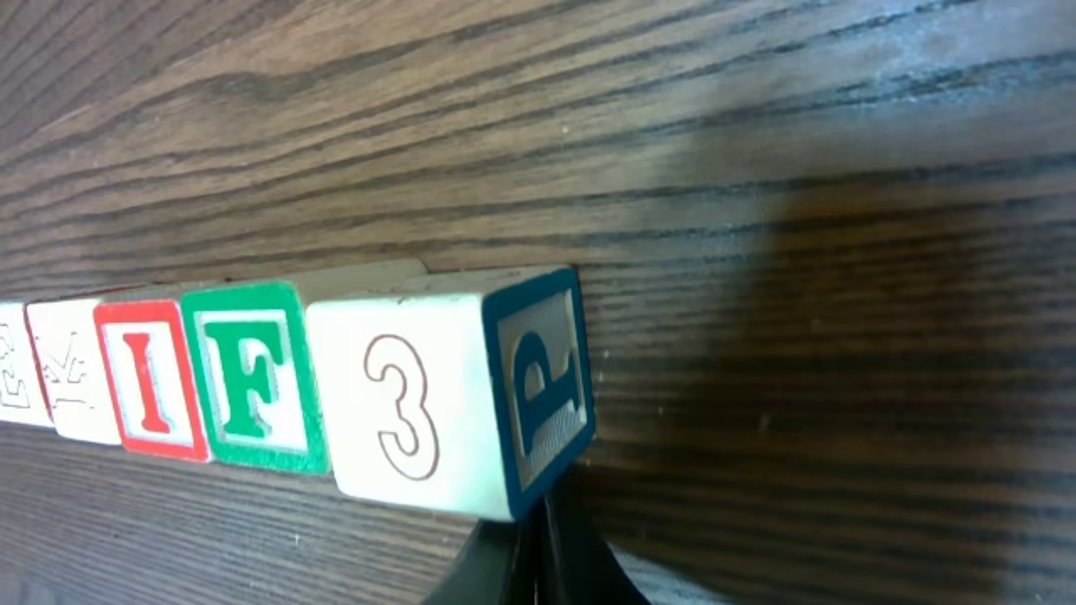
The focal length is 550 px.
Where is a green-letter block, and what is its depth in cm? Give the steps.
Location: (244, 318)
Edge pixels: (239, 286), (269, 467)
Span in the image = sqrt((269 - 239)^2 + (467 - 286)^2) = 183 px
Real span ≈ 2.9 cm
Distance = focal length * real span / span in the image = 550 * 2.9 / 183 = 8.7 cm
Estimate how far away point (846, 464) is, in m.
0.076
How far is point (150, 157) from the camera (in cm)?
13.8
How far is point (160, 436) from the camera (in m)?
0.100
